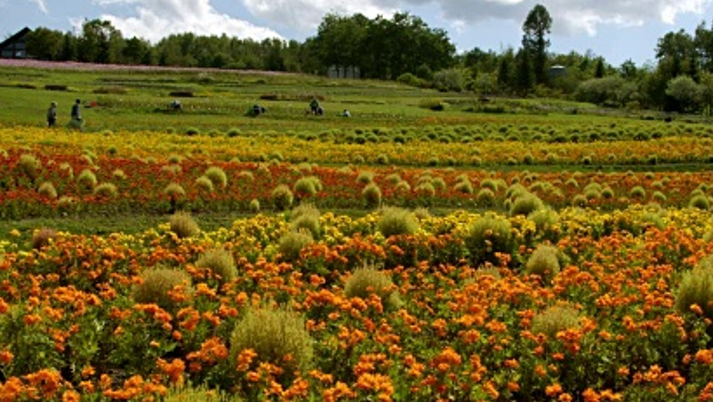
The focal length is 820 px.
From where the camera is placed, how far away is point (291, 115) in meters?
50.2

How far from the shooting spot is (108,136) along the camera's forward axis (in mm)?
30439

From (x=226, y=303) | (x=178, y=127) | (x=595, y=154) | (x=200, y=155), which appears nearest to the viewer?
(x=226, y=303)

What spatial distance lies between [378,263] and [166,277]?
3.68 meters

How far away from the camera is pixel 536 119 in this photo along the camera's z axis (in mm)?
58473

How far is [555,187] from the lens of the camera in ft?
70.2

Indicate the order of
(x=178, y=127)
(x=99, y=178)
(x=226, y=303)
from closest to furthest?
(x=226, y=303) < (x=99, y=178) < (x=178, y=127)

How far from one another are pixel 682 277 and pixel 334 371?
4812 mm

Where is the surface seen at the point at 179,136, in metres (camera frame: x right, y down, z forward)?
(-6.92, -2.51, 32.89)

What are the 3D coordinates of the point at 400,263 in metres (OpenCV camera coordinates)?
(0.65, 0.92, 11.92)

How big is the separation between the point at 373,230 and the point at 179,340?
20.6ft

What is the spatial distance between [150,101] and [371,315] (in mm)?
47330

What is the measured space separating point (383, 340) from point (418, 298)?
2157 millimetres

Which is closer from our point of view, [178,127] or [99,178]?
[99,178]

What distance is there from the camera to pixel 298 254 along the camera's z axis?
11.2 metres

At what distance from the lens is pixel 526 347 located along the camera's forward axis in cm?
671

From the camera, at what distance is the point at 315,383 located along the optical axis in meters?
5.95

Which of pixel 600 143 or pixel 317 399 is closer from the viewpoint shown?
pixel 317 399

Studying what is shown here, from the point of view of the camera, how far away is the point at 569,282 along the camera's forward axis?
28.4 ft

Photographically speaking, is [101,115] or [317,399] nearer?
[317,399]

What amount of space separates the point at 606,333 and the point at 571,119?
55.4 m

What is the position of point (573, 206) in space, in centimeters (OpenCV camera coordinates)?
(477, 11, 1772)

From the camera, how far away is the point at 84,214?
16.5 meters
